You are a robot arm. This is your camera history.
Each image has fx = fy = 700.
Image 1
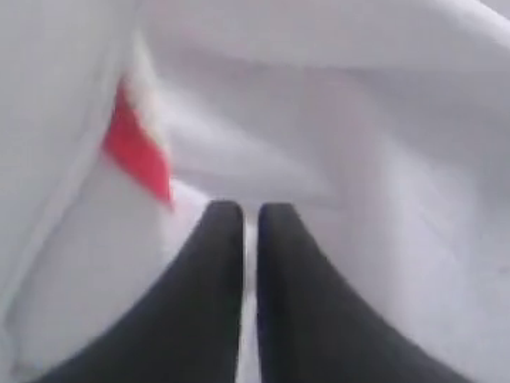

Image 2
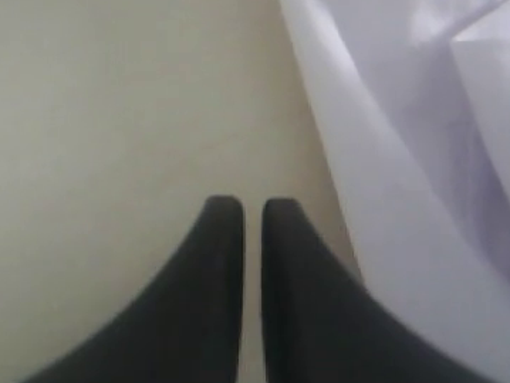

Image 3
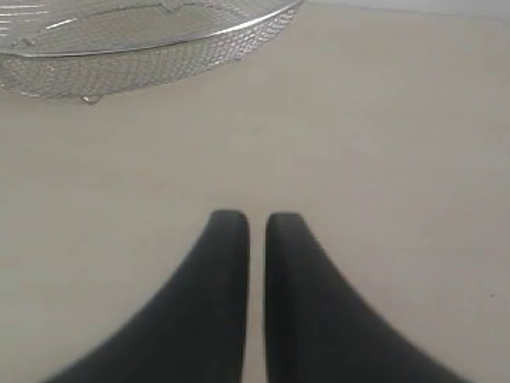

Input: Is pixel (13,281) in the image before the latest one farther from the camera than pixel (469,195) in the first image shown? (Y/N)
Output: N
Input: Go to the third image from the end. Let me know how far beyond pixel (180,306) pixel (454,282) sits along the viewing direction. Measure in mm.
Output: about 188 mm
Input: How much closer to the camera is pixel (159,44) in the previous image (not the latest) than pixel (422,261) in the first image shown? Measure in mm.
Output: 89 mm
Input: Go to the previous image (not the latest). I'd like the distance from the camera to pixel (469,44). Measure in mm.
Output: about 175 mm
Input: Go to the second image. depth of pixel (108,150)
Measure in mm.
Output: about 176 mm
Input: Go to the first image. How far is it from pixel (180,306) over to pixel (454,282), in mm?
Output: about 208 mm
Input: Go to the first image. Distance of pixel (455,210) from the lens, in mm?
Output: about 285 mm
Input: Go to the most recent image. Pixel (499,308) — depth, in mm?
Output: about 370 mm
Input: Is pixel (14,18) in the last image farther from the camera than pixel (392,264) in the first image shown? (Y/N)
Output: Y
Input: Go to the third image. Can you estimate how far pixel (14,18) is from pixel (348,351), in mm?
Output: about 564 mm
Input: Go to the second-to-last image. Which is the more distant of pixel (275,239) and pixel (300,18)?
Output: pixel (300,18)
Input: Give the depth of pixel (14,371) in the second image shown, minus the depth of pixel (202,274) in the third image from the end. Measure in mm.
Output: 70 mm
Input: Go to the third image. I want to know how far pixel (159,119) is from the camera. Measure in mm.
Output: about 484 mm
